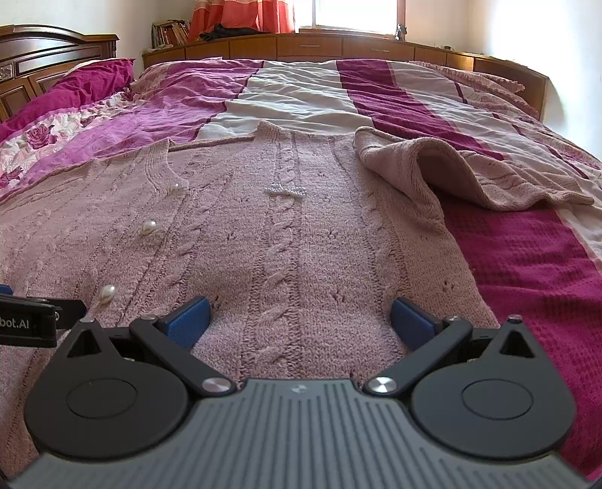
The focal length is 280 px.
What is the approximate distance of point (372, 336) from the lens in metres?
0.122

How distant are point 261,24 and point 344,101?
82.31 inches

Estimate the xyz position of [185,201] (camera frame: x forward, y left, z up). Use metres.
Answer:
(0.230, 0.100, 0.029)

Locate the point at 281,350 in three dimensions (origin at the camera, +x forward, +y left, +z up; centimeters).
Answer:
(11.7, 0.8, -5.1)

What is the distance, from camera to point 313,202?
226 millimetres

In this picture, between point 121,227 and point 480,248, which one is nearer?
point 480,248

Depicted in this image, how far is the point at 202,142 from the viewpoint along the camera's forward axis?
14.35 inches

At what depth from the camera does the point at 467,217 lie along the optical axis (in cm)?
20.8

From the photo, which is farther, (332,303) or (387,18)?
(387,18)

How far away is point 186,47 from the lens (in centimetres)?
183.2

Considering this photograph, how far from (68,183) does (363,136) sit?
0.398 metres

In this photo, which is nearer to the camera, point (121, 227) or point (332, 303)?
point (332, 303)

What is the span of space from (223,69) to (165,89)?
0.251 metres

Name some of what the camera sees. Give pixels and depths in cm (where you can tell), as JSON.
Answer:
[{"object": "dark-pink waffle blanket", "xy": [534, 271], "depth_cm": 15.3}, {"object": "wooden headboard", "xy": [57, 56]}, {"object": "cardigan", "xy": [282, 245], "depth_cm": 17.9}]

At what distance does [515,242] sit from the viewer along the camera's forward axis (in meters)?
0.180

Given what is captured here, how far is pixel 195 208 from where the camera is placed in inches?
8.64

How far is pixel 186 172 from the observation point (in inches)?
11.52

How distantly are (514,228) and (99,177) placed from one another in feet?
1.569
